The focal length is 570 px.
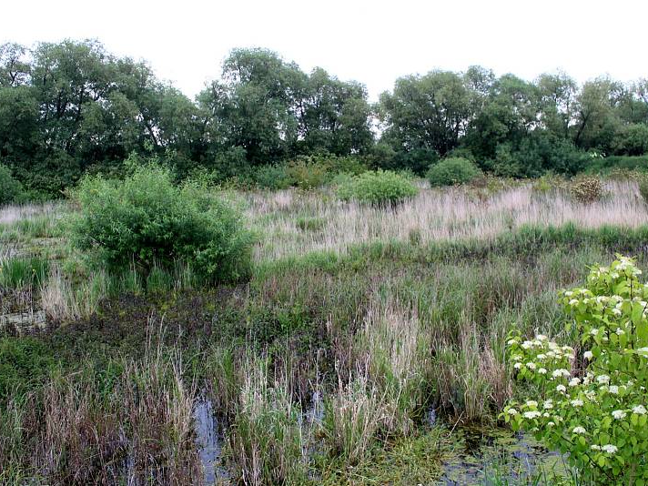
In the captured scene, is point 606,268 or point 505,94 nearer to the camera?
point 606,268

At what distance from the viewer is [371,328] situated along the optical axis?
493 cm

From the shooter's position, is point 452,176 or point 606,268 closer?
point 606,268

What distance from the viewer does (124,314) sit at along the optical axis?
6.01m

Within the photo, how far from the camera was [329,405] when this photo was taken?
377 cm

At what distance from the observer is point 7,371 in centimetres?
442

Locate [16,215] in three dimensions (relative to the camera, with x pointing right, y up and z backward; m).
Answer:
(-8.93, 0.81, -16.44)

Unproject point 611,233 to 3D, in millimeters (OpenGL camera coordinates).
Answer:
(4580, 153, -9039)

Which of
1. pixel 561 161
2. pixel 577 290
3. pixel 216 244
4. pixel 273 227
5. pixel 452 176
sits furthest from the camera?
pixel 561 161

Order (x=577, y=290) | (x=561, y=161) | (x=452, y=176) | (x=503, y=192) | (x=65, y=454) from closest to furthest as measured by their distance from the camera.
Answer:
1. (x=577, y=290)
2. (x=65, y=454)
3. (x=503, y=192)
4. (x=452, y=176)
5. (x=561, y=161)

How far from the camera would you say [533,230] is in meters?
9.52

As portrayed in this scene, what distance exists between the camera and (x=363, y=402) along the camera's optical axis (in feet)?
11.7

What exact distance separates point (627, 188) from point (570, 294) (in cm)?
1275

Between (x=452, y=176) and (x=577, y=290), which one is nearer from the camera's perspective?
(x=577, y=290)

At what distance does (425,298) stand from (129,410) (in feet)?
10.1

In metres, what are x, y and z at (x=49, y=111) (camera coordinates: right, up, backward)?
(-14.87, 7.13, -30.66)

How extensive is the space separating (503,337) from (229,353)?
2270 millimetres

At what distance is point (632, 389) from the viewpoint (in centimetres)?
204

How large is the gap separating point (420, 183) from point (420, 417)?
761 inches

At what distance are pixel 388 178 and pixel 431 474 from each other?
1164 cm

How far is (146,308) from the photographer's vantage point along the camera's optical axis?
6208mm

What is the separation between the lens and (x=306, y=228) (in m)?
11.8

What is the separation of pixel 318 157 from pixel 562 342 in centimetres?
2598
